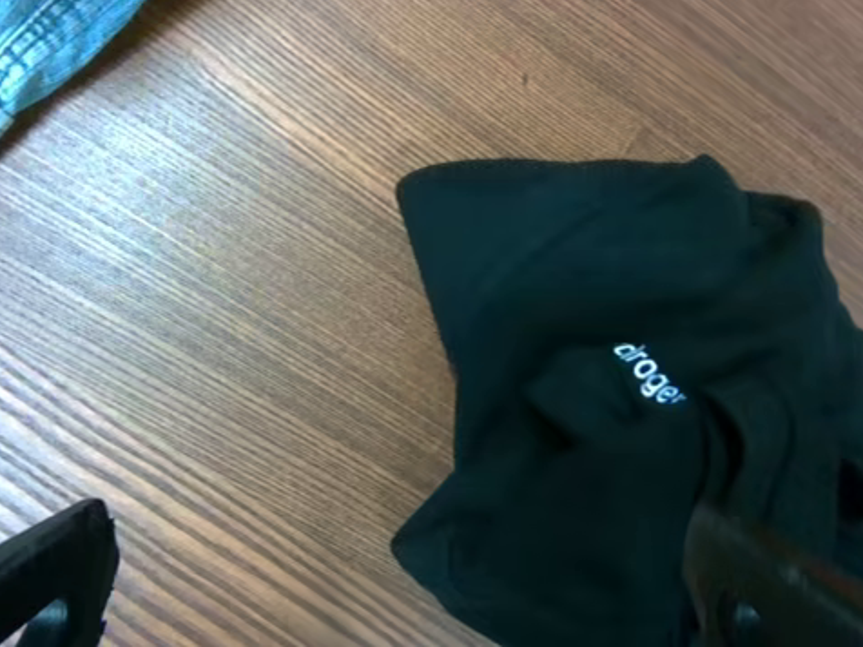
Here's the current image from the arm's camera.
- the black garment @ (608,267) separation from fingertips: 16 cm
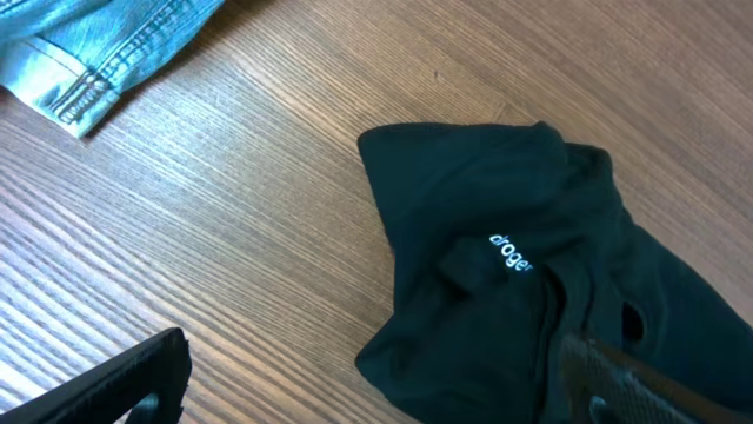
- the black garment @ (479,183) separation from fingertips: 16 cm
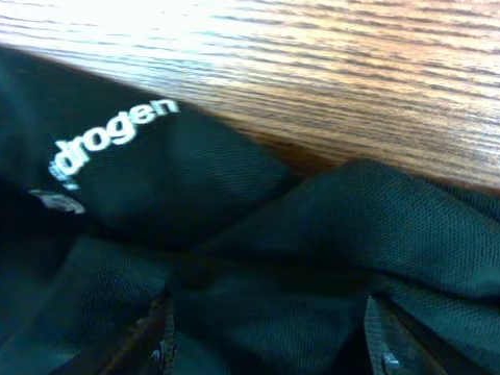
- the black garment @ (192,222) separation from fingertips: 4 cm
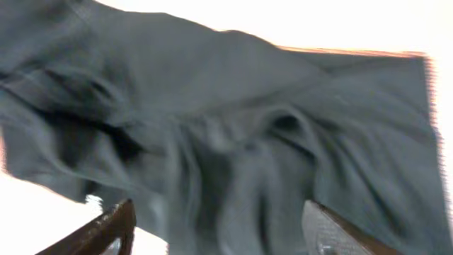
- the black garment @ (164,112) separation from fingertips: 13 cm
